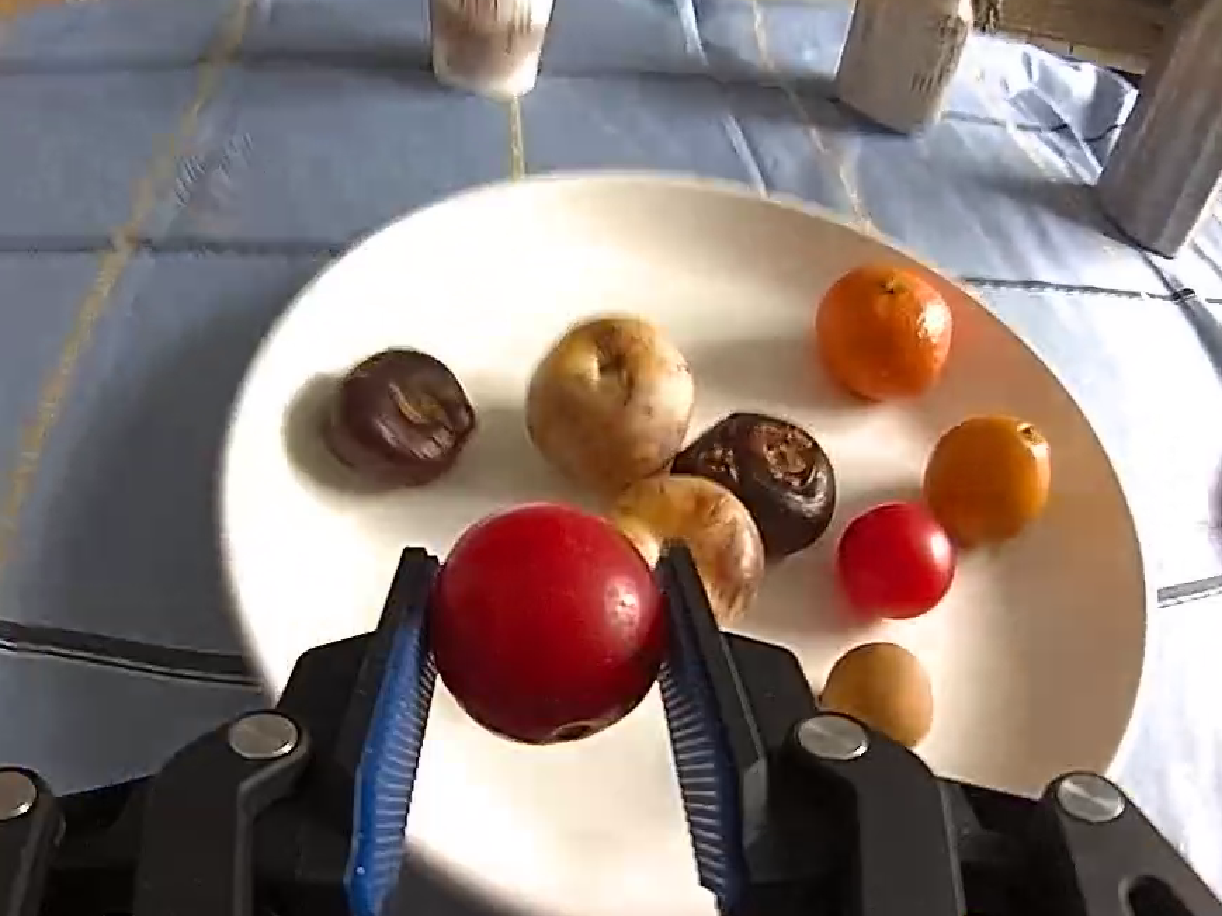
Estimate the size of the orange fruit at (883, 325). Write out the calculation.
Real span ≈ 4.3 cm
Edge pixels: (883, 264), (883, 399)
Span in pixels = 399 − 264 = 135 px
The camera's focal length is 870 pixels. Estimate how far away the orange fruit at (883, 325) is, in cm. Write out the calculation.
Distance from the camera = focal length × real span ÷ span in pixels = 870 × 4.3 ÷ 135 = 27.7 cm
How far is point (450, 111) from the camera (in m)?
0.400
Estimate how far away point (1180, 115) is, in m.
0.355
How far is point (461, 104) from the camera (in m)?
0.405
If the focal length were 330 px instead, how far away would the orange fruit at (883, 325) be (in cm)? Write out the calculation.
Distance from the camera = focal length × real span ÷ span in pixels = 330 × 4.3 ÷ 135 = 10.5 cm
